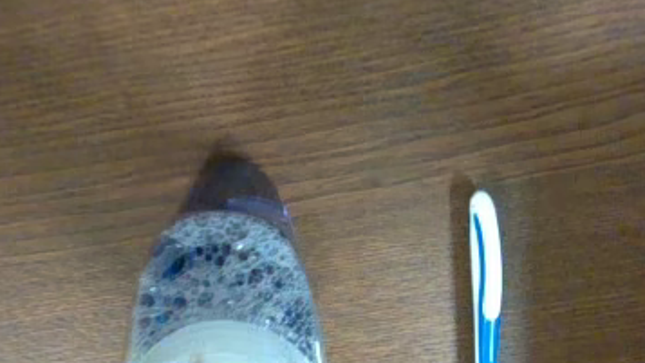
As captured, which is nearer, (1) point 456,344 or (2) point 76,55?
(2) point 76,55

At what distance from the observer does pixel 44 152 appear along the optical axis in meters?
0.216

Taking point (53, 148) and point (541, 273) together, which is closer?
point (53, 148)

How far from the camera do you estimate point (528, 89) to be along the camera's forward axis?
0.231 metres

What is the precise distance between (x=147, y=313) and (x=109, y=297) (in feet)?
0.363

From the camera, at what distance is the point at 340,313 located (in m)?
0.237

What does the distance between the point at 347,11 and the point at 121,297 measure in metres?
0.140

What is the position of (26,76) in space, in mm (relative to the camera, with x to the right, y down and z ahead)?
(-112, -40, 212)

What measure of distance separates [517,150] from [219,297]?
0.151 meters

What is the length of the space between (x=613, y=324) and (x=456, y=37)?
0.132 m

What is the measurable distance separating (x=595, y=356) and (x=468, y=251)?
7.1 centimetres

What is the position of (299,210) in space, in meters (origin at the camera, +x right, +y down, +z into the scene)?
(-0.010, 0.011, 0.229)

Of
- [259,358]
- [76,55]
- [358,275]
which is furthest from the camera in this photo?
[358,275]

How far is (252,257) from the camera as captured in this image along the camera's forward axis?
13.1 cm

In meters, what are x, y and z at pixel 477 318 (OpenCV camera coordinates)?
(0.060, 0.054, 0.234)

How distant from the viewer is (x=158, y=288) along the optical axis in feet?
0.426

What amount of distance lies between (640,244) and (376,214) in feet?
0.343

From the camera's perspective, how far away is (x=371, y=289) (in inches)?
9.31

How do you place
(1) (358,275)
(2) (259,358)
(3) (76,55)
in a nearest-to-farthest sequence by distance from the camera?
1. (2) (259,358)
2. (3) (76,55)
3. (1) (358,275)

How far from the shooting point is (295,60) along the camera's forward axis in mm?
221

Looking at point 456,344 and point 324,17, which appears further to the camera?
point 456,344

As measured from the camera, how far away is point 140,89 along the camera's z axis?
0.217 m

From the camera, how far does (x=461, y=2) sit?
224 millimetres
